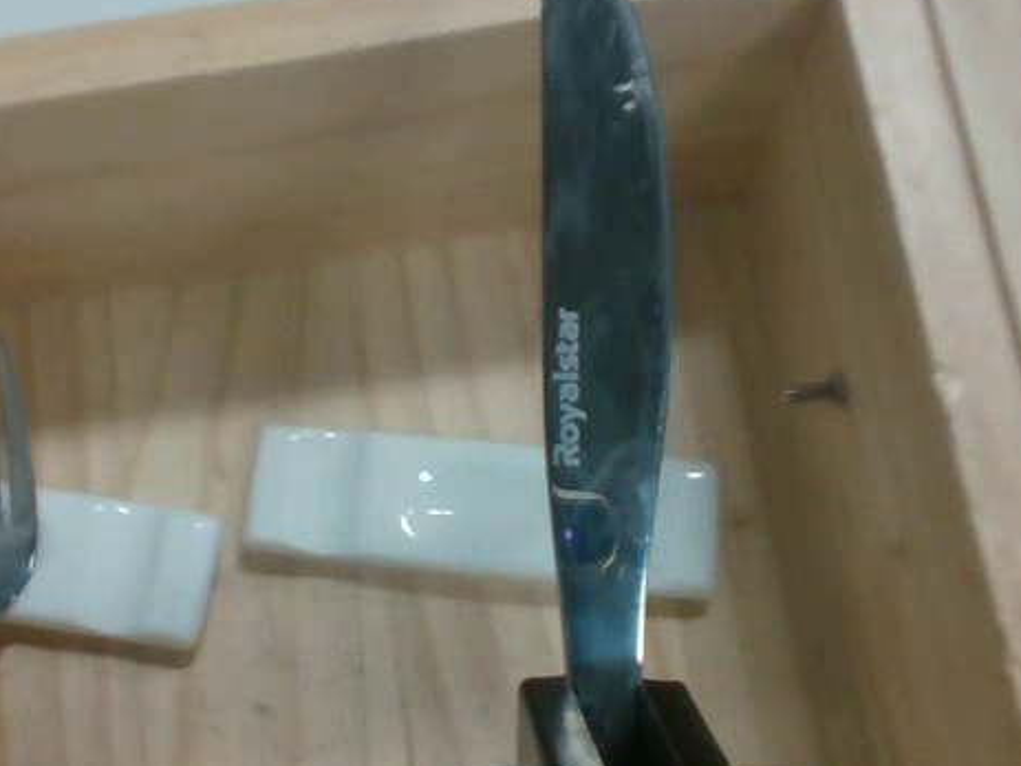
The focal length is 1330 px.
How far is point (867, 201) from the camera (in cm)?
24.7
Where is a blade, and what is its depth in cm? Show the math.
Position in the image: (594, 383)
Endpoints: (545, 352), (669, 352)
Size in the image = 669 − 545 = 124 px
Real size ≈ 1.6 cm
Depth = focal length × real size ÷ size in the image = 1330 × 1.6 ÷ 124 = 17.2 cm
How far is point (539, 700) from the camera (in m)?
0.174
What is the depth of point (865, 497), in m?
0.271
